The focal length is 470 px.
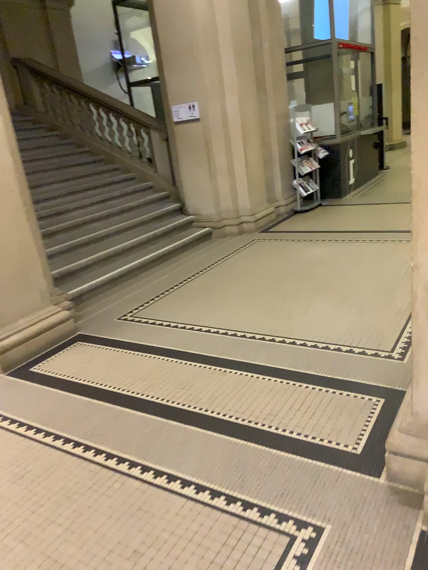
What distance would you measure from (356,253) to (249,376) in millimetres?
2454

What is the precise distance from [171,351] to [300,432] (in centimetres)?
137

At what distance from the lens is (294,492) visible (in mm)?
2010

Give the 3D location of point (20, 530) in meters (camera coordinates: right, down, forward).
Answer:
(-0.83, 1.08, 2.03)

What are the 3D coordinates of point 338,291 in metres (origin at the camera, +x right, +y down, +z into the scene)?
(1.09, 0.11, 4.08)

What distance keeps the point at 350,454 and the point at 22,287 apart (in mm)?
2710

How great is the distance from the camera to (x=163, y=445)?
96.1 inches

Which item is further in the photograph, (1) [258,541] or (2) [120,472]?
(2) [120,472]

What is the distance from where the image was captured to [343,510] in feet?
6.19

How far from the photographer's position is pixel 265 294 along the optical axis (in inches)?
169

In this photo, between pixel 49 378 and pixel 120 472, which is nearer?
pixel 120 472

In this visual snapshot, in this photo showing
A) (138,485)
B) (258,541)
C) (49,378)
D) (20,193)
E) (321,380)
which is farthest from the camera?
(20,193)

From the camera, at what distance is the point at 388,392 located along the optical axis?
262 cm

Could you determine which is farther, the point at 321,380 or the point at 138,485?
the point at 321,380

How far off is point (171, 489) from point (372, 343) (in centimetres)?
171

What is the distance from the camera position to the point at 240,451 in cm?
231

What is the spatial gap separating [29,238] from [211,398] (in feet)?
6.54

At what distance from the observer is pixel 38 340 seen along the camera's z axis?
148 inches

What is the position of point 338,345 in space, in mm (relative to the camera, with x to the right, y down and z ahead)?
(853, 450, 3203)

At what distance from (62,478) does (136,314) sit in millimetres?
2096

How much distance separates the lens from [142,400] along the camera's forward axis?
114 inches

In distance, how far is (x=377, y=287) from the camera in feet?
13.3

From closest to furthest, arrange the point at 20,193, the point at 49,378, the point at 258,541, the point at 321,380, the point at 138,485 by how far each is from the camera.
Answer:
1. the point at 258,541
2. the point at 138,485
3. the point at 321,380
4. the point at 49,378
5. the point at 20,193
